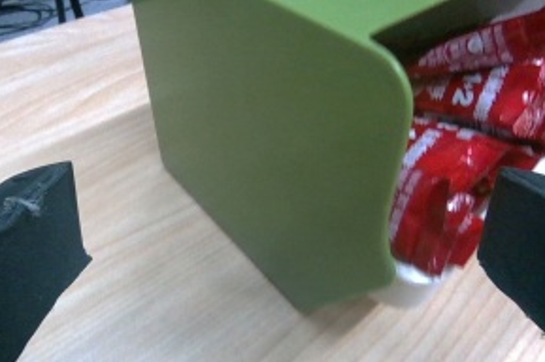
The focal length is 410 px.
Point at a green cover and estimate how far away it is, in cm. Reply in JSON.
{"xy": [281, 91], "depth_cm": 12.2}
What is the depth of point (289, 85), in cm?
11.8
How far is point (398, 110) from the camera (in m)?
0.091
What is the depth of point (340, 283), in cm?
14.1
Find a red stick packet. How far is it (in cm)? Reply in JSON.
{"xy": [517, 38], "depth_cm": 14.0}
